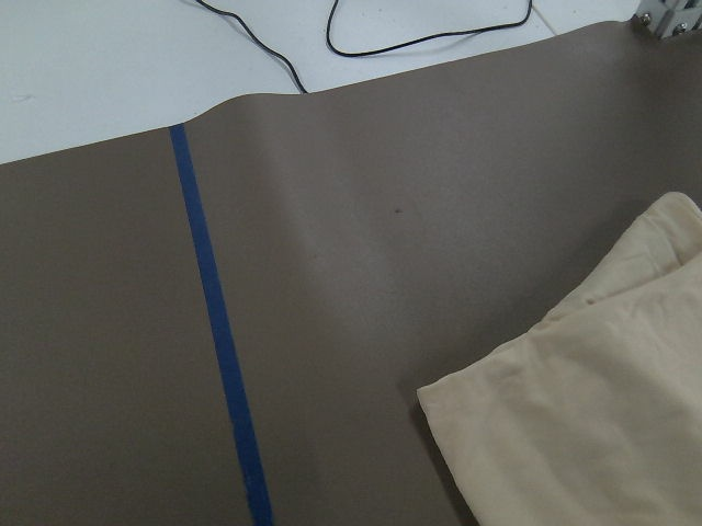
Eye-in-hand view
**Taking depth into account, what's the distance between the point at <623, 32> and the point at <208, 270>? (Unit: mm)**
It's about 367mm.

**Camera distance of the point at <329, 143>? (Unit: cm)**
Close to 34.6cm.

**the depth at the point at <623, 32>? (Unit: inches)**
The depth is 15.8in.

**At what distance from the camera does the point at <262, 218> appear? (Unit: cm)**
Maybe 31.5cm.

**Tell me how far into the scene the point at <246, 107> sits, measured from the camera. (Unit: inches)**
Roughly 14.1in.

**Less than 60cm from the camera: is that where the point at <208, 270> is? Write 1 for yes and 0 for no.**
1

